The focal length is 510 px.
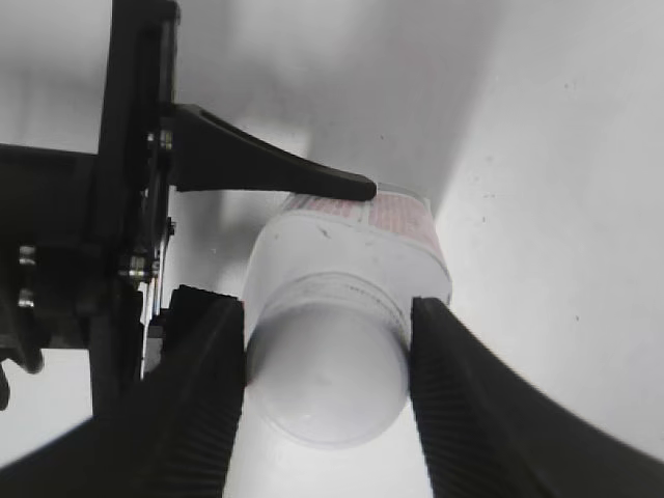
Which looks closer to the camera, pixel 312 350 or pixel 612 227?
pixel 312 350

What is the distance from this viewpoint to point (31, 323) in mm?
149

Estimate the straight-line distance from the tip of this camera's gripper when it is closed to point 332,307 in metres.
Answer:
0.012

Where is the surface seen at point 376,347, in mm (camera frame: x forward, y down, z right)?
(112, 26, 9)

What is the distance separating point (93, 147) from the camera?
0.237 metres

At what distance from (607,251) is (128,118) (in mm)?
196

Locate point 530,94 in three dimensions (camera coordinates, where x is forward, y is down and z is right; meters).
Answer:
(0.206, -0.054, 0.079)

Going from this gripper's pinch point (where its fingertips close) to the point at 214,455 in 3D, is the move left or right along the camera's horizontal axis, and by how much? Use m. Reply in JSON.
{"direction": "left", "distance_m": 0.020}

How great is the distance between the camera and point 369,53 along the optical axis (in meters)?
0.209

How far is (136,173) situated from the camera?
153 millimetres

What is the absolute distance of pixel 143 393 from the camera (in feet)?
0.262

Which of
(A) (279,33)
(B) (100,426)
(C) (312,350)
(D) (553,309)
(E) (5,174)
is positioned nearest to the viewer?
(B) (100,426)

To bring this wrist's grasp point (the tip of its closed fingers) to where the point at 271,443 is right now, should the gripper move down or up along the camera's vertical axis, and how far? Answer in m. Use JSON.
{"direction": "down", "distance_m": 0.090}

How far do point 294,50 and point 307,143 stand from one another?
0.127 ft

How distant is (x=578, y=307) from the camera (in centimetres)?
23.1

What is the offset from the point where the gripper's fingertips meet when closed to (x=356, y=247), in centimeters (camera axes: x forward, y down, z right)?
(1.0, -2.1, 0.7)

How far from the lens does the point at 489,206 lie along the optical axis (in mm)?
222

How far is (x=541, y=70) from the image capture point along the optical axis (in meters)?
0.202

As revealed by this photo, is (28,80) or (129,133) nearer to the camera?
(129,133)

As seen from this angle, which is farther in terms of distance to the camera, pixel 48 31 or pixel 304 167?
pixel 48 31

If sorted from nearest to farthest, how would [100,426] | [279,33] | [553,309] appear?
[100,426], [279,33], [553,309]

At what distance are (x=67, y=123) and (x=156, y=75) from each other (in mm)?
103

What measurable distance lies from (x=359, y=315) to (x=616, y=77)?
15.6 centimetres

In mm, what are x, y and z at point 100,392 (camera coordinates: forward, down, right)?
(172, 54, -78)

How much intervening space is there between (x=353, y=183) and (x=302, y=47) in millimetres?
74

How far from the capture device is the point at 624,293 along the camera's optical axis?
22.6 centimetres

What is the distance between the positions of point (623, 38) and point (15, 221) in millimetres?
215
